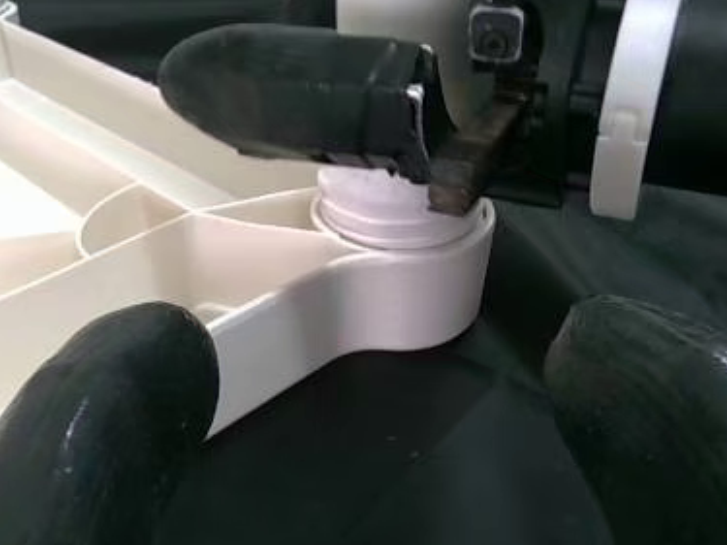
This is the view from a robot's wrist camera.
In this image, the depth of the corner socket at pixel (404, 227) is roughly 20.1 cm.
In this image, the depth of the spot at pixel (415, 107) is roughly 15.6 cm.
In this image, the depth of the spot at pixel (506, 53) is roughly 16.7 cm.
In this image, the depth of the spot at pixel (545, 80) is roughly 16.7 cm.
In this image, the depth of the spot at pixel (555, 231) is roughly 28.0 cm.
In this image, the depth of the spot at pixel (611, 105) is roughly 15.9 cm.
